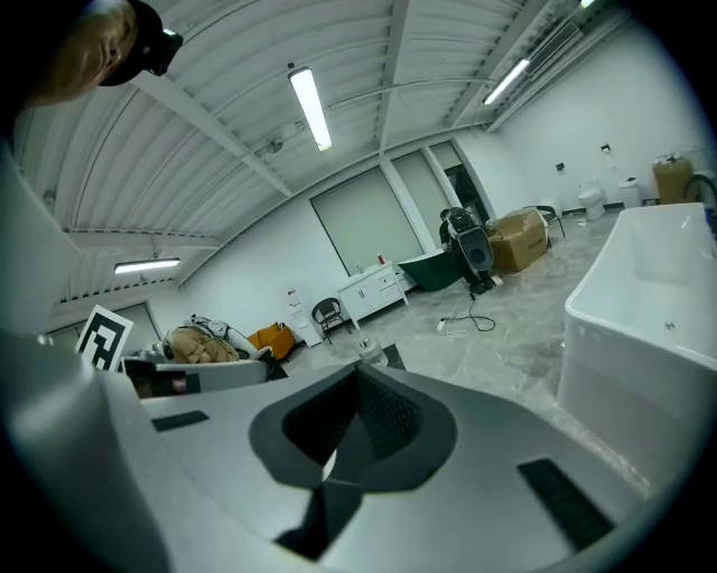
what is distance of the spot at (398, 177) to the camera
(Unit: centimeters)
297.5 cm

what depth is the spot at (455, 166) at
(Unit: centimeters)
307.9 cm

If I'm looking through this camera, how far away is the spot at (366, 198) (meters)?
3.162 m

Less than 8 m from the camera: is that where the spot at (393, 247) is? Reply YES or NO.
YES

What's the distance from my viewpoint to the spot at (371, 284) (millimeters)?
2733 mm

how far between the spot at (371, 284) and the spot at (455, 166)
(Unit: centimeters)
335.2 cm

